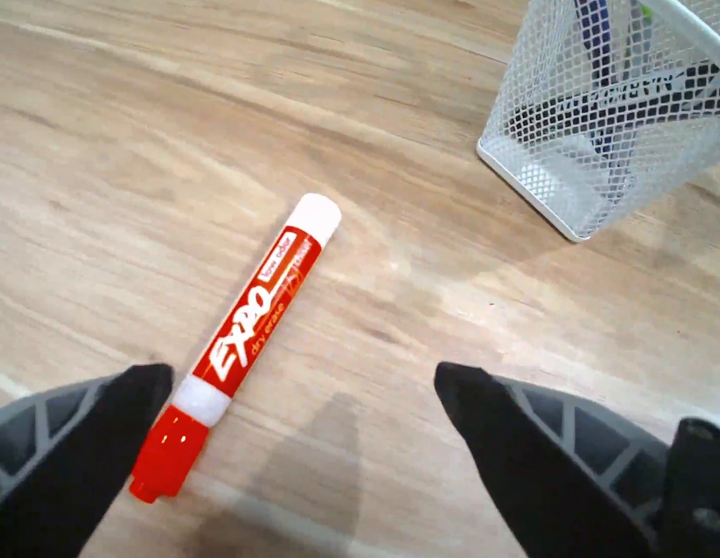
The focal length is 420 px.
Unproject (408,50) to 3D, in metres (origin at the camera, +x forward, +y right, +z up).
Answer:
(0.236, 0.030, 0.132)

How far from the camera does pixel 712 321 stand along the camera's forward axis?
200 mm

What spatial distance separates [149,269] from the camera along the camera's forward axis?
0.155 m

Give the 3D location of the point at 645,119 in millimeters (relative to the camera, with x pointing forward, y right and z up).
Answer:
(135, 97, 52)

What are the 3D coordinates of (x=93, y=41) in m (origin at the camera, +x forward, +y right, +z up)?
(0.198, -0.146, 0.132)

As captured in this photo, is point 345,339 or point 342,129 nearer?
point 345,339

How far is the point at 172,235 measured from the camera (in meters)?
0.162

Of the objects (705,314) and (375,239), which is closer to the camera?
(375,239)

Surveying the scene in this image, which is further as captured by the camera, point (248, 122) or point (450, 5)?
point (450, 5)

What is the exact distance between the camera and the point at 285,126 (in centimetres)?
19.6

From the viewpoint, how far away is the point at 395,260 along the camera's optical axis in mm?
178

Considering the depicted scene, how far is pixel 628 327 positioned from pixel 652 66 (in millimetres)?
114

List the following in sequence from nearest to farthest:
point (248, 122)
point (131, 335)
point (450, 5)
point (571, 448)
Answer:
point (571, 448)
point (131, 335)
point (248, 122)
point (450, 5)

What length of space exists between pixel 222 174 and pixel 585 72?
0.147 meters

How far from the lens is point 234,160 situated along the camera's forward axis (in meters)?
0.183

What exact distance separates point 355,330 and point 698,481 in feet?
0.387

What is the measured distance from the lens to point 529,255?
192 mm

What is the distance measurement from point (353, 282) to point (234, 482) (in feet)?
0.278

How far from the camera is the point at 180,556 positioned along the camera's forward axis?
120 mm

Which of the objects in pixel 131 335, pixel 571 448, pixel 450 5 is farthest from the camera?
pixel 450 5

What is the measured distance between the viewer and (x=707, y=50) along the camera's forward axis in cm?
9.9

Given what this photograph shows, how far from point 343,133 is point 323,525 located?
0.165 m
